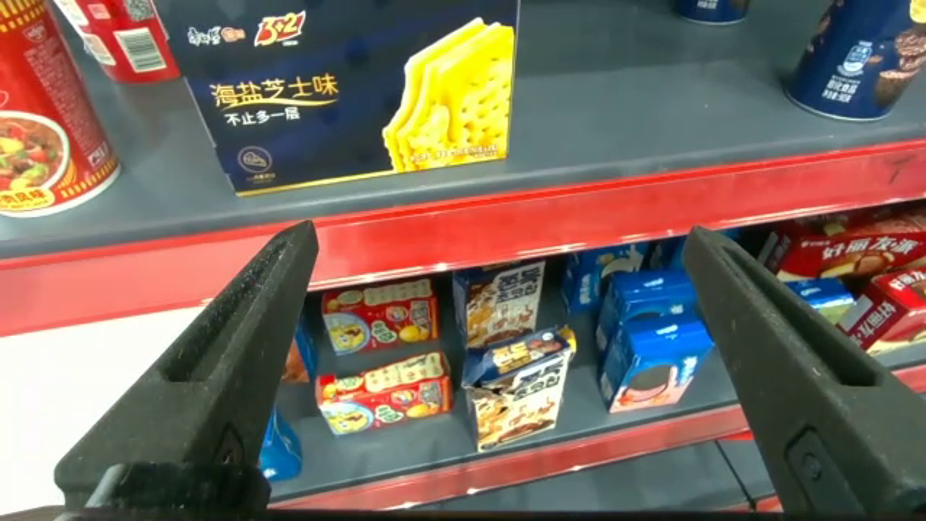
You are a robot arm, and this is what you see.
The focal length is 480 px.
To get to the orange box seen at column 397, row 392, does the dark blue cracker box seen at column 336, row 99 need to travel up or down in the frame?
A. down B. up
A.
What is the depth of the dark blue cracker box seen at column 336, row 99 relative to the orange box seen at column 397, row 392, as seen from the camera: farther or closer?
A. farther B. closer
B.
